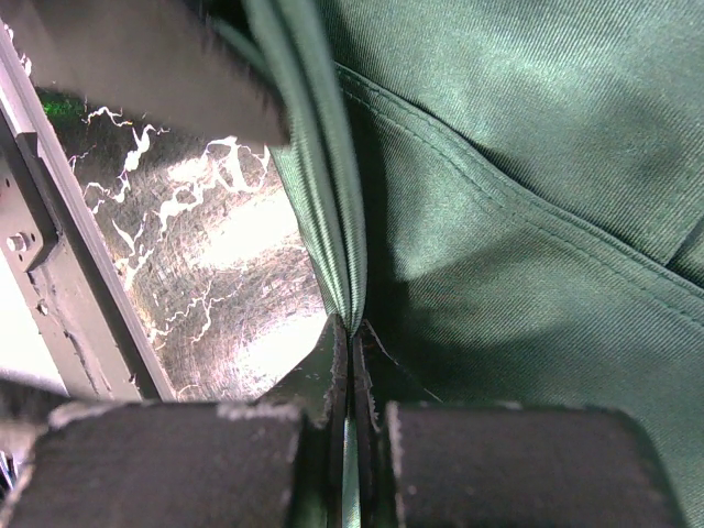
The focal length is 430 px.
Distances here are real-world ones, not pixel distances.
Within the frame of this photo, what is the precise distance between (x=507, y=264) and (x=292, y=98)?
2.84 inches

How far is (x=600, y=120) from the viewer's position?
9.7cm

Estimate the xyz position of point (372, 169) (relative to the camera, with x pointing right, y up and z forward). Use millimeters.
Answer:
(5, 29, 127)

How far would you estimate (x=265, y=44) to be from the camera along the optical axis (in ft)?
0.375

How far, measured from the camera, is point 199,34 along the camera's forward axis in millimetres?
97

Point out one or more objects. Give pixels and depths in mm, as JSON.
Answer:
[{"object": "napkin", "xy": [495, 220], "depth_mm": 107}]

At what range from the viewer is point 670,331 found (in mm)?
97

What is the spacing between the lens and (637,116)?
9.2 cm

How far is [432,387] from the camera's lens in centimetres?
13.0

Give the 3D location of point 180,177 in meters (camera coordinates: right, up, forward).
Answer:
(-0.078, 0.041, 0.192)

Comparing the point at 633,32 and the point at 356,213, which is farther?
the point at 356,213

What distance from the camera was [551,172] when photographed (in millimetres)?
105

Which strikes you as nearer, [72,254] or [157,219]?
[157,219]

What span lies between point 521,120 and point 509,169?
1.2 centimetres

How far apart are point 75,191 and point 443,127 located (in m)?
0.239

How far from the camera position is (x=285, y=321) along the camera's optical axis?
0.586 ft

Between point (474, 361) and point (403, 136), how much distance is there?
0.066 meters

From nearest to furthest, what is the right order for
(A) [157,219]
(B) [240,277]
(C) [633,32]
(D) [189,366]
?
(C) [633,32] → (B) [240,277] → (A) [157,219] → (D) [189,366]
